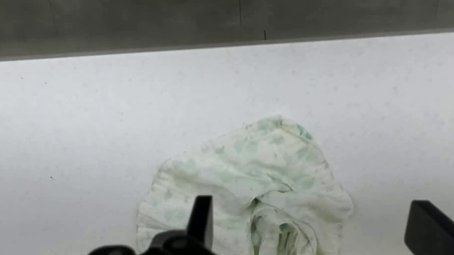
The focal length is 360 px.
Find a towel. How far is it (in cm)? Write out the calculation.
Location: (243, 173)
Edges: (158, 170), (346, 220)
Span in pixels = sqrt((346 - 158)**2 + (220 - 170)**2) = 195 px
Actual span ~ 22.3 cm
Distance = focal length * actual span / span in pixels = 360 * 22.3 / 195 = 41.2 cm
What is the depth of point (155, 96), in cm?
37.2
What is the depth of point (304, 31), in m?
1.206
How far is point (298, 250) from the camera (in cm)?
42.4
